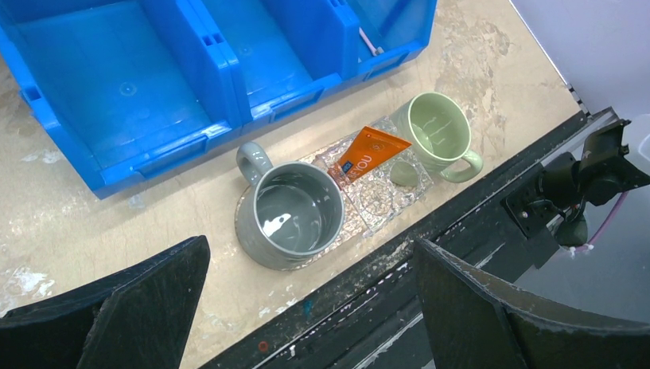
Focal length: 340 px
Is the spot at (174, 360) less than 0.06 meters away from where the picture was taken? no
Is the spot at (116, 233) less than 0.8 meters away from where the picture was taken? yes
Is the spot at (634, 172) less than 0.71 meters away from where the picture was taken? yes
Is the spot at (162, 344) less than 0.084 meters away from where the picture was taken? no
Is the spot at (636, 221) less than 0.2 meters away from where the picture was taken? no
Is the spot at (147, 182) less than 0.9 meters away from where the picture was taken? yes
